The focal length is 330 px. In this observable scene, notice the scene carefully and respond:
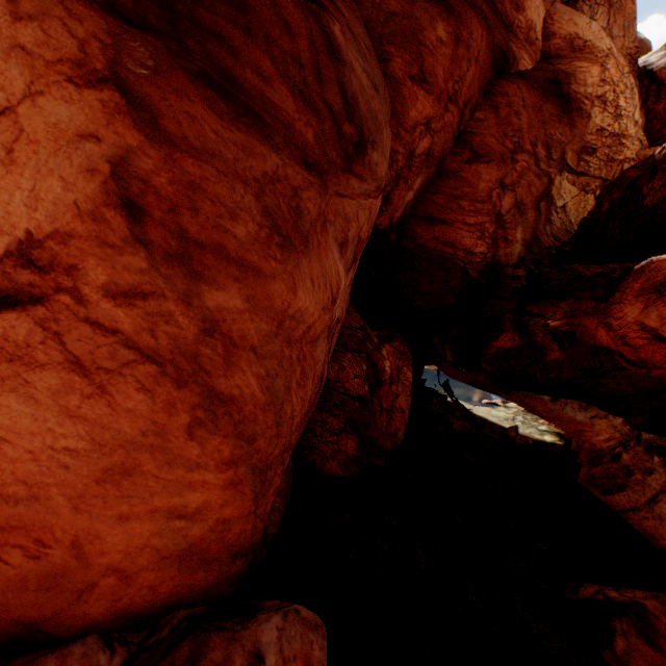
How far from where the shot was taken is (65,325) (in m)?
5.81

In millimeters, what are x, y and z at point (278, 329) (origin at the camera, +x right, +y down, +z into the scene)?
(-1310, -87, 7984)

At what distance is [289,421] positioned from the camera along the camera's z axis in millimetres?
8281

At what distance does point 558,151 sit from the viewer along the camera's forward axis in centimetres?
1644

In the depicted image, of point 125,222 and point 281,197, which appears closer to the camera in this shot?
point 125,222

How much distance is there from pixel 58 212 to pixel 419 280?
51.1 ft

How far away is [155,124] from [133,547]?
7.99m

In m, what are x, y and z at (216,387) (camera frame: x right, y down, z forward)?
(-2.32, 1.09, 6.67)

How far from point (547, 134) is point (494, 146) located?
113 inches

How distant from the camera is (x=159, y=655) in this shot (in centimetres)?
618

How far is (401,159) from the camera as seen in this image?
49.5 feet

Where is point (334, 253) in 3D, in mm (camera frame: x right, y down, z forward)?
(45, -2307, 9648)

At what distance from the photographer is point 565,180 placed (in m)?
17.5

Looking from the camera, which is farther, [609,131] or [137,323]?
[609,131]

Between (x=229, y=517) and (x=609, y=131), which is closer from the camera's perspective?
(x=229, y=517)

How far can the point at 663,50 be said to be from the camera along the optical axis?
22922 mm

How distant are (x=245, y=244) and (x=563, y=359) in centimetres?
1246

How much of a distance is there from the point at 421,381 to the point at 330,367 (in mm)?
19786

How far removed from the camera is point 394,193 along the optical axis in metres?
16.0

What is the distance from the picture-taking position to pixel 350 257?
11000mm

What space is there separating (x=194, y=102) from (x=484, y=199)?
13858 mm

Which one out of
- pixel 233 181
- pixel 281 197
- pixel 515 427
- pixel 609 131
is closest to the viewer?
pixel 233 181

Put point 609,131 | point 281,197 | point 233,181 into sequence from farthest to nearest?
point 609,131, point 281,197, point 233,181
